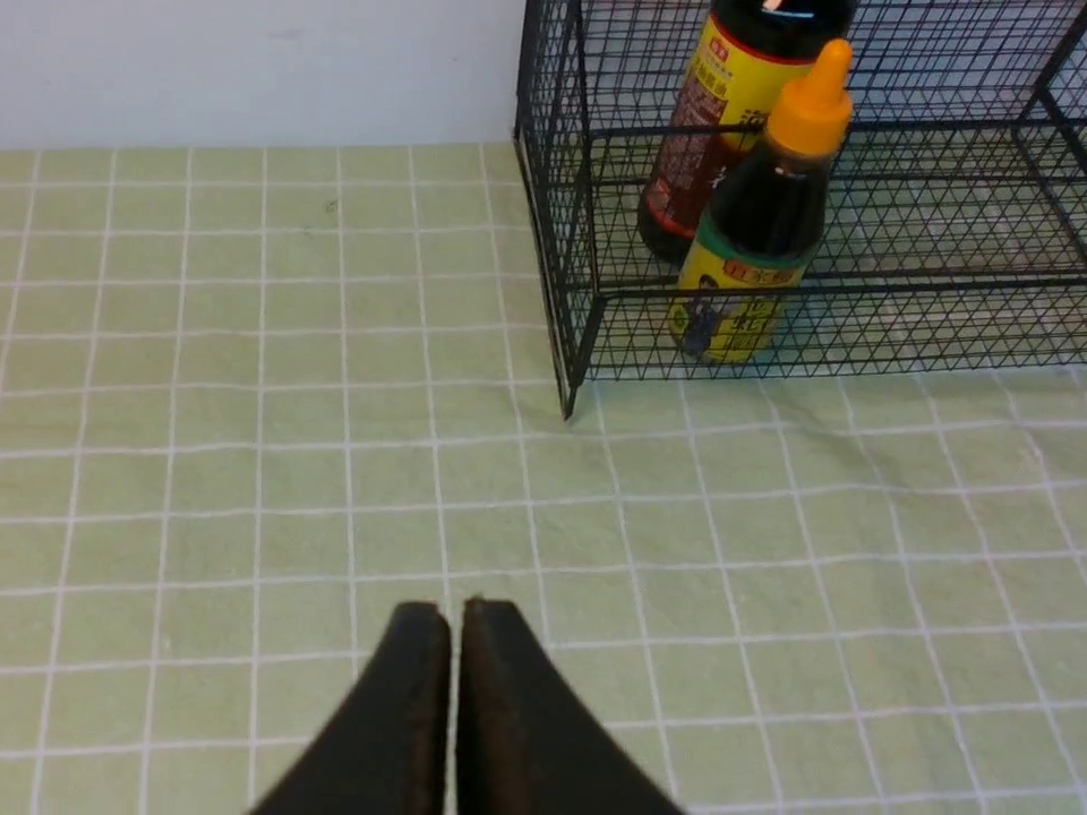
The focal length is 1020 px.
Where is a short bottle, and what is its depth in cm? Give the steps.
Position in the image: (760, 228)
Opposite edges: (727, 177), (823, 227)
Size in pixels = √((823 − 727)² + (227 − 177)²) = 108 px
Real size ≈ 4.9 cm
Depth = focal length × real size / size in pixels = 1020 × 4.9 / 108 = 46.3 cm
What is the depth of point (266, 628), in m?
0.504
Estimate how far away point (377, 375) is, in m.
0.585
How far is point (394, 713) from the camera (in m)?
0.088
